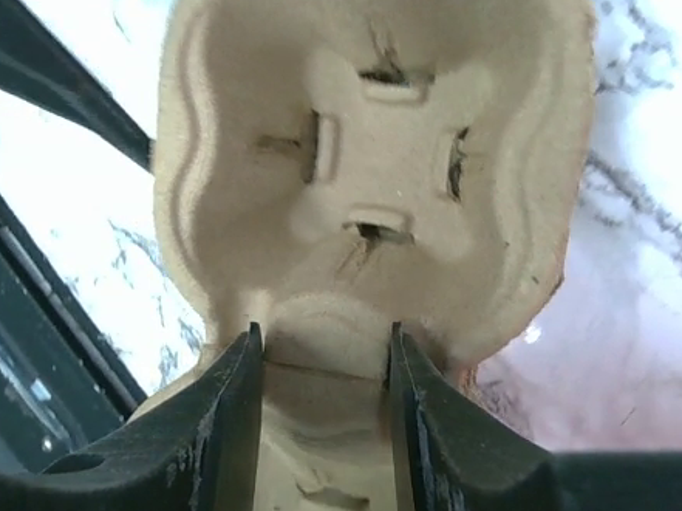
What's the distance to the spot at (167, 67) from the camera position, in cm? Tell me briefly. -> The distance between the lens and the spot at (167, 67) is 15.2 cm.
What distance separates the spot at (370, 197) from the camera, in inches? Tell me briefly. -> The distance between the lens and the spot at (370, 197) is 7.2 in.
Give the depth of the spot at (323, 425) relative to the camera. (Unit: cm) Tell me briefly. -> Looking through the camera, the spot at (323, 425) is about 15.3 cm away.
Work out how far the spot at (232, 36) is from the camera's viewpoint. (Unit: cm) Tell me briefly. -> The camera sees the spot at (232, 36) at a depth of 15.5 cm.
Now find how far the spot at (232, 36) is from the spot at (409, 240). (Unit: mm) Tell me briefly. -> Measured point to point, the spot at (409, 240) and the spot at (232, 36) are 70 mm apart.
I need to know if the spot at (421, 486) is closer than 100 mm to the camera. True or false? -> True
